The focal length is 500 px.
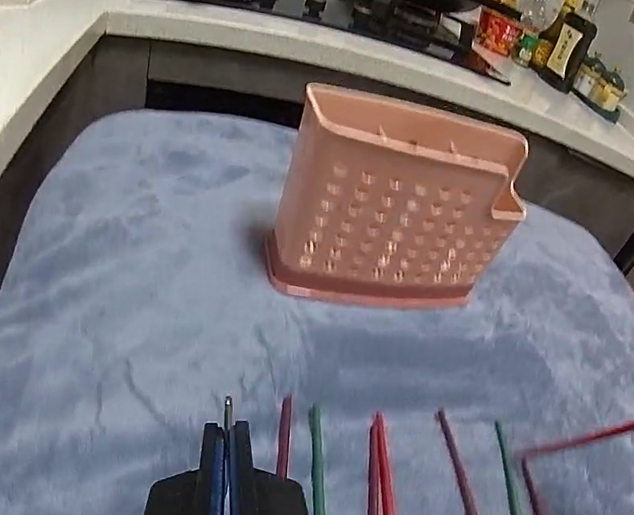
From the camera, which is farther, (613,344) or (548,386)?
(613,344)

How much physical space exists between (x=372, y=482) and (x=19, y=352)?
0.240 metres

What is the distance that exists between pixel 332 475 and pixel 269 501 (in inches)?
8.02

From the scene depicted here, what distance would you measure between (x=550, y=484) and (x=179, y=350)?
0.288 m

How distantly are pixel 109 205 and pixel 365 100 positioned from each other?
9.01 inches

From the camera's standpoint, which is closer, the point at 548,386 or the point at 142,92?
the point at 548,386

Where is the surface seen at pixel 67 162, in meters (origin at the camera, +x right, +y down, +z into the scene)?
(-0.250, -0.102, 0.454)

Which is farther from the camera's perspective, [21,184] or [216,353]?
[21,184]

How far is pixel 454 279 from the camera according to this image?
0.410m

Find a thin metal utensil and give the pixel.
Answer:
[227, 405]

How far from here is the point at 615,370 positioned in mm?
427

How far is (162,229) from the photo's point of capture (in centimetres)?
39.1

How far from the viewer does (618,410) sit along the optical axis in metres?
0.386

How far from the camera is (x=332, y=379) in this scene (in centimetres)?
33.0

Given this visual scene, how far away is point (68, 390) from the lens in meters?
0.262

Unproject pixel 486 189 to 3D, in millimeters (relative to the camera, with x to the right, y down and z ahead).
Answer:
(121, -49, 336)

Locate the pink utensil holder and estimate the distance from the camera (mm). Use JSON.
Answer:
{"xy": [395, 204], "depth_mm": 333}

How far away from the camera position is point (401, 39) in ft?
3.011

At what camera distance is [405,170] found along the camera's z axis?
1.030ft
